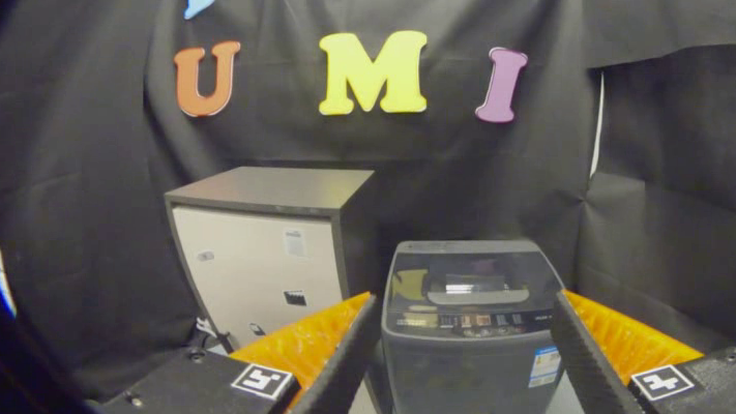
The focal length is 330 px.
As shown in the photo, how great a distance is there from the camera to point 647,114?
23.91 inches

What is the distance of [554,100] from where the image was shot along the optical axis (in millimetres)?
855

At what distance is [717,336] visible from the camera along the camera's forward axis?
0.374 m

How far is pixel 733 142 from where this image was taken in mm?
343

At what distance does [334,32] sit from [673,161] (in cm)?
102.5

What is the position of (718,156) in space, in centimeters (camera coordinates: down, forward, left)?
(-9.8, 39.3, -71.3)

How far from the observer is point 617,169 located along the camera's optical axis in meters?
0.768

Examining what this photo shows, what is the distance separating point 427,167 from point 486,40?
0.478m

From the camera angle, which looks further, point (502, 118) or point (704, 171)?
point (502, 118)

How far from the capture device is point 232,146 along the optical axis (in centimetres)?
100.5

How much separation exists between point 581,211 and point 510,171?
293mm

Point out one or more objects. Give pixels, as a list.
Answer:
- dark grey top-loading washer [470,347]

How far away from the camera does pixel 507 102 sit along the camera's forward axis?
0.877 m

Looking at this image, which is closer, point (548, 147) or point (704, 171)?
point (704, 171)

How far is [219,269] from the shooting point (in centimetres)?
48.9

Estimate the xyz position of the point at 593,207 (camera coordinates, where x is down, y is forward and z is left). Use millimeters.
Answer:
(19, 885, -705)

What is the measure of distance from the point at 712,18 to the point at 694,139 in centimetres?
33.9

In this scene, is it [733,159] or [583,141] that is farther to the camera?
[583,141]
